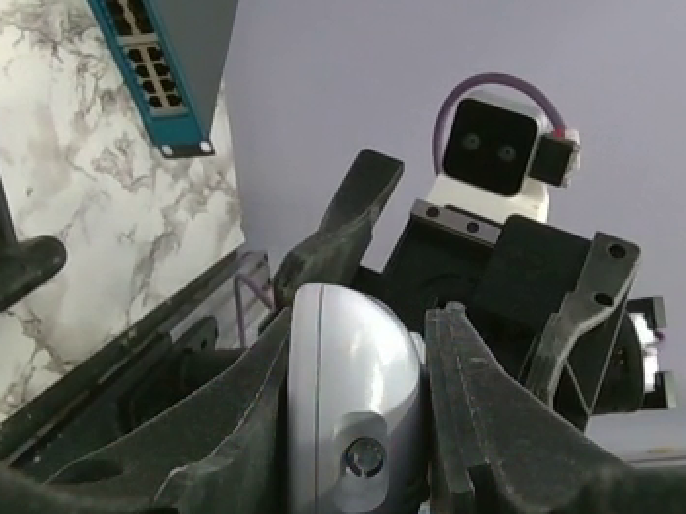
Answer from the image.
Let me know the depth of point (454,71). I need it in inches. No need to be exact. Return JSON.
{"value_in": 32}
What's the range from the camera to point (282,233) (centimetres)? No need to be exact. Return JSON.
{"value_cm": 89}
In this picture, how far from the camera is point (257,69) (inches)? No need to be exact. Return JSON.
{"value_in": 33}
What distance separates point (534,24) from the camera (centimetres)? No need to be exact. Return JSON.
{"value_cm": 80}
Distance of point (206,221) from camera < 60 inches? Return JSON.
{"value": true}
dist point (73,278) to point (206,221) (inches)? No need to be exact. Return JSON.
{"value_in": 10}
